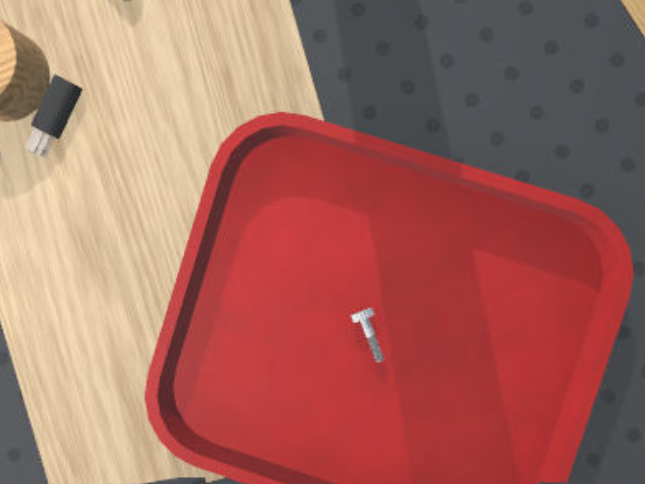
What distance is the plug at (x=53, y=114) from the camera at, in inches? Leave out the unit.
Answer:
16.0
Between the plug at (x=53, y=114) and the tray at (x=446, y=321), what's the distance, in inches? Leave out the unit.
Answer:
11.4
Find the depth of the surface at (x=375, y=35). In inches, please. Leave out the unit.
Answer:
15.8
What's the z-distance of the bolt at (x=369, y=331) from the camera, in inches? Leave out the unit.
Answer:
14.7
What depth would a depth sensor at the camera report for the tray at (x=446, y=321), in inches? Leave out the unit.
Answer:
14.9
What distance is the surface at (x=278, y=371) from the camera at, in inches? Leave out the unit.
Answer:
15.3
